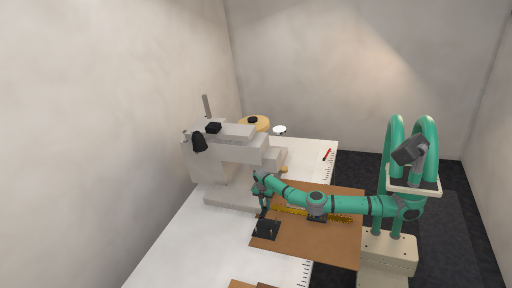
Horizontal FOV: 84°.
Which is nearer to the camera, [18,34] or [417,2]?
[18,34]

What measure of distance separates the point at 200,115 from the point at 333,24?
1.742m

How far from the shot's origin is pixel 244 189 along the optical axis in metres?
2.269

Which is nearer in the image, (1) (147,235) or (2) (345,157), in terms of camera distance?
(1) (147,235)

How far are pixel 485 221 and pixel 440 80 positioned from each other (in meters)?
1.454

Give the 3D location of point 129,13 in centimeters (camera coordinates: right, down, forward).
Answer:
(-92.5, -95.4, 207.8)

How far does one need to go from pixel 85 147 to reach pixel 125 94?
492 millimetres

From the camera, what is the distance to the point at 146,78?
2.294 metres

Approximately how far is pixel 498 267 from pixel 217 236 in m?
2.298

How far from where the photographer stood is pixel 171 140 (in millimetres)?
2664

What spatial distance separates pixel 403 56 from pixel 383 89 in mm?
408

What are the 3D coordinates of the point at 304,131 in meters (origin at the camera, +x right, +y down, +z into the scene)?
(0.674, -0.174, 3.949)

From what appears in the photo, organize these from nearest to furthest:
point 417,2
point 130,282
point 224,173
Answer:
point 130,282 < point 224,173 < point 417,2

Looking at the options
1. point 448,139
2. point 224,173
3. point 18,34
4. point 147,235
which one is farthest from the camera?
point 448,139

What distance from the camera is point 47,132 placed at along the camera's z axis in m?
1.612

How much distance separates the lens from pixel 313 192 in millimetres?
1460

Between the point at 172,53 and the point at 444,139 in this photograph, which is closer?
the point at 172,53

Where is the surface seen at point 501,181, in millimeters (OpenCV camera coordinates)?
(2080, 318, 2409)

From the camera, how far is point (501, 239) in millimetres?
2320

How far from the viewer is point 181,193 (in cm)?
289.1

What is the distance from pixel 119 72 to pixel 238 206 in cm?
130.5

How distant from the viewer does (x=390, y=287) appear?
207.9cm

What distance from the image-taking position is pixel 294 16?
3157 mm
